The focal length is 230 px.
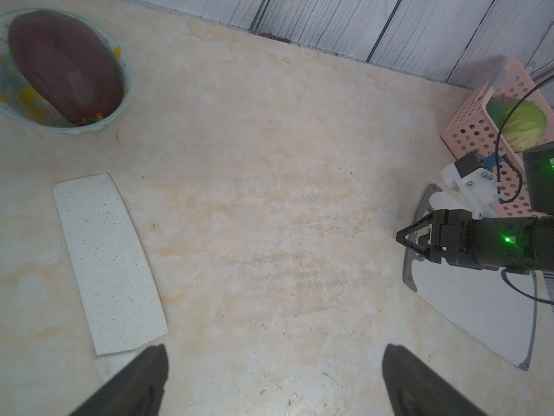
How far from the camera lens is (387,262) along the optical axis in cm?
37.6

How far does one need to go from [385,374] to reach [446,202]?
1.539ft

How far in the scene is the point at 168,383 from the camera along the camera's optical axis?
0.230m

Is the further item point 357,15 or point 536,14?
point 536,14

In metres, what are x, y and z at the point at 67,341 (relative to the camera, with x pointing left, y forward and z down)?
(0.198, 0.206, 0.118)

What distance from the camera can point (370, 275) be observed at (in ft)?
1.173

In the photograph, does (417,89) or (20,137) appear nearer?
(20,137)

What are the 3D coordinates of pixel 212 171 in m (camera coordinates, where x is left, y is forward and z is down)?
(0.083, 0.295, -0.043)

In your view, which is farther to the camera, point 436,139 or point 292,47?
point 436,139

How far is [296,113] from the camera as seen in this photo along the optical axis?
369 millimetres

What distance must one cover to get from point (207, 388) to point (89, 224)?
0.205 meters

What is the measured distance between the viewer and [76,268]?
220 millimetres

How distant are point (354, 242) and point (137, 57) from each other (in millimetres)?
377

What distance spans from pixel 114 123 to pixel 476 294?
63.1cm

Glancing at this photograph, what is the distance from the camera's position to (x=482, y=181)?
1.003 ft

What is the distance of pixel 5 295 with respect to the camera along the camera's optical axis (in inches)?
7.71

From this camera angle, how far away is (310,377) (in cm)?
28.9

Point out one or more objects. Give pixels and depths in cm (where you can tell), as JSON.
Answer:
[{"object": "bowl", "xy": [46, 125]}, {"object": "dark purple vegetable", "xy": [65, 71], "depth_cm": 19.3}]
